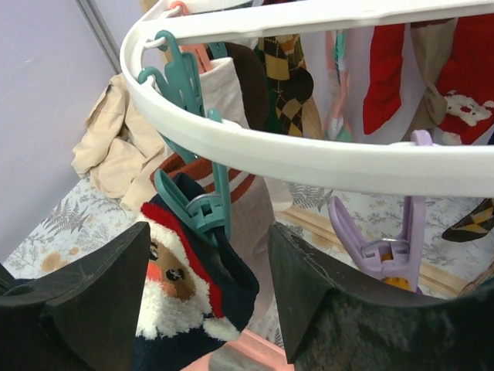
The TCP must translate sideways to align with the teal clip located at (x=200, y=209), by 0.4 cm to the left.
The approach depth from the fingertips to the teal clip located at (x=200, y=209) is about 1.9 cm.
